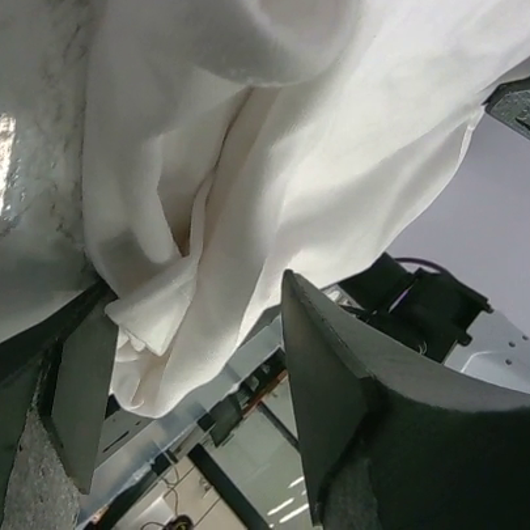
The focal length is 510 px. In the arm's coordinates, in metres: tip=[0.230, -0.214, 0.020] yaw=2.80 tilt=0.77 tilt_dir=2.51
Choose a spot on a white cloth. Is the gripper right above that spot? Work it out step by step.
White cloth: pixel (348, 123)
Going straight down, the gripper lands at: (195, 282)
Offset right in the image ≈ 0.066 m
Offset up in the image ≈ 0.015 m
Image right, in the arm's axes = (cos(yaw), sin(yaw)) = (cos(2.80), sin(2.80)) = (-0.942, 0.335)
Image up, in the arm's axes = (-sin(yaw), cos(yaw)) = (-0.335, -0.942)
Move = offset right × image right + offset up × image up = 0.066 × (-0.942, 0.335) + 0.015 × (-0.335, -0.942) = (-0.067, 0.008) m
Goal = tip + move = (0.230, -0.214) + (-0.067, 0.008) = (0.163, -0.206) m
Distance to move = √((-0.067)² + 0.008²) = 0.067 m
Lined up (within 0.02 m)? 0.067 ≥ 0.02, so no
